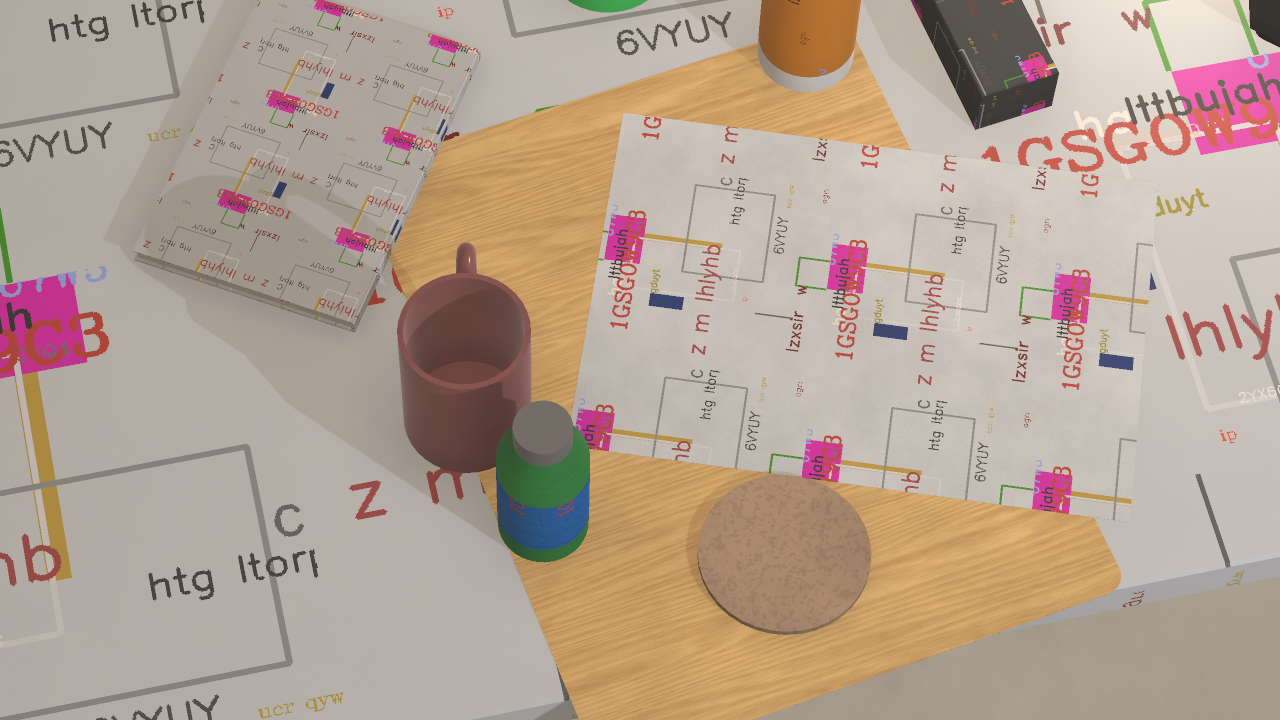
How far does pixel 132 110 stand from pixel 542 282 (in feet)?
0.825

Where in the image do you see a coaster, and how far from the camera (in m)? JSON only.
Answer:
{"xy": [784, 554], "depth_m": 1.859}

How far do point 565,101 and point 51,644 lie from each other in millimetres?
420

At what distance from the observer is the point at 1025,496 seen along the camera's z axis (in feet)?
6.177

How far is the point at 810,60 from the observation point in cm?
197.4

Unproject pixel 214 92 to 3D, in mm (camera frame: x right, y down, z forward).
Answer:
(-234, -147, 1981)

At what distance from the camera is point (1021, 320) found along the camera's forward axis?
1.934 meters

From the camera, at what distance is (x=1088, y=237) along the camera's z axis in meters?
1.960

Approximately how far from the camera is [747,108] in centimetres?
199.6

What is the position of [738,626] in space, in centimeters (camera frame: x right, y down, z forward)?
(5.0, 13.6, 184.3)

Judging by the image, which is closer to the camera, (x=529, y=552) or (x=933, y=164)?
(x=529, y=552)

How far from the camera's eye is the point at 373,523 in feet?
6.127

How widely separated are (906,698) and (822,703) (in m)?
0.059

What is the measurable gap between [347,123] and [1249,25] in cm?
51.1

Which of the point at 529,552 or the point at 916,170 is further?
the point at 916,170

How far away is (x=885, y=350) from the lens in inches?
75.72

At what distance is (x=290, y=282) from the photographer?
1.924 m
